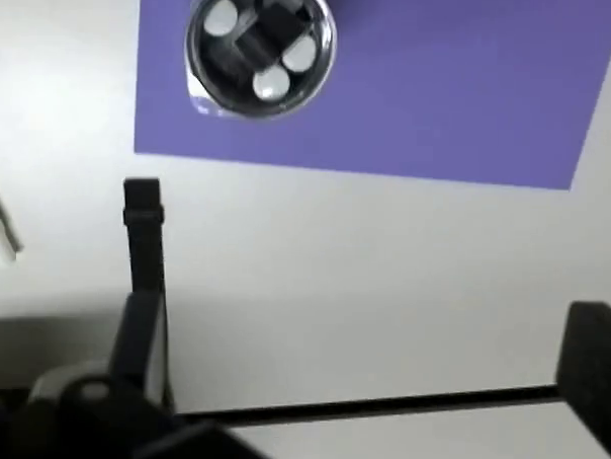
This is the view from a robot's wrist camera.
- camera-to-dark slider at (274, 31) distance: 41.9cm
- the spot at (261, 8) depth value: 41.9cm
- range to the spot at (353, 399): 65.2cm
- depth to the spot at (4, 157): 52.2cm
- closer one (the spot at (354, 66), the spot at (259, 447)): The spot at (354, 66)
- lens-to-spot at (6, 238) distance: 54.1cm
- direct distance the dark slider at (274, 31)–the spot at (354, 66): 12.0cm
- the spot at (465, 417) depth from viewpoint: 67.3cm
